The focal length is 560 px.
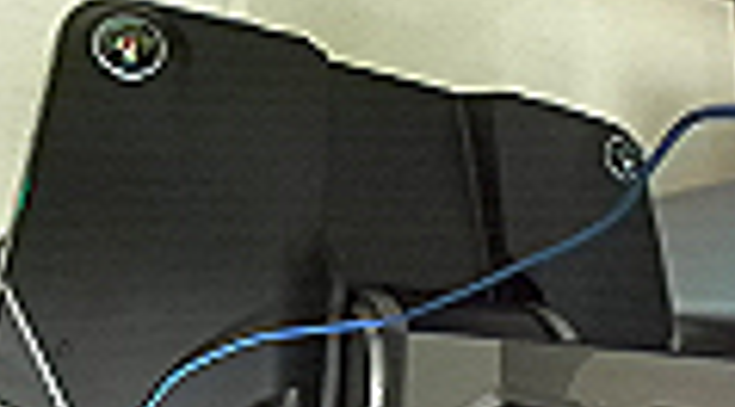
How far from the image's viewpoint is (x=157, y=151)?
1.425ft

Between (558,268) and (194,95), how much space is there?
0.39 metres

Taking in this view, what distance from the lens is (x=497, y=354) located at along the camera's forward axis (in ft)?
1.03

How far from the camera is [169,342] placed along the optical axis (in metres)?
0.40

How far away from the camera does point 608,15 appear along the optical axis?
3.598 ft

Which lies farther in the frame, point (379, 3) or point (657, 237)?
point (379, 3)

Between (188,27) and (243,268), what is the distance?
20.7cm

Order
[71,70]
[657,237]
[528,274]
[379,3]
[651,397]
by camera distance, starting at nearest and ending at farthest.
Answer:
[651,397] < [71,70] < [528,274] < [657,237] < [379,3]

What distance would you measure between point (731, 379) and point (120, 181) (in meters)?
0.39

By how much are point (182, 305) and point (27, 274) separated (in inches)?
4.02

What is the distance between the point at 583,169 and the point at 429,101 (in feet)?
0.63

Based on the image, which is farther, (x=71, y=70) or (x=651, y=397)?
(x=71, y=70)

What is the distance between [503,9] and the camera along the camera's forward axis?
0.99m

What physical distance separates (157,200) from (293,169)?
0.358ft

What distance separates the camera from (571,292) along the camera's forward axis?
0.58 m

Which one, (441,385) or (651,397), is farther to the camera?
(441,385)

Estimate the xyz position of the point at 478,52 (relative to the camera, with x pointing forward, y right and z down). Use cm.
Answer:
(95.4, 19.1, -26.1)

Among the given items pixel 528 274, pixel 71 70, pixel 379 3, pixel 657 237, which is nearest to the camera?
pixel 71 70

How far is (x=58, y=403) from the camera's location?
0.37m

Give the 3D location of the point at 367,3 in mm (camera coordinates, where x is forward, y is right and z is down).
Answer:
(877, 0, -319)

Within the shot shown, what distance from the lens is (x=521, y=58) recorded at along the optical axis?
99.4 cm

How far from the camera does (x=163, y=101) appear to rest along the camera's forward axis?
1.456ft

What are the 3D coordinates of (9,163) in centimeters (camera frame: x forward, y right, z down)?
(63.8, -40.7, -4.6)
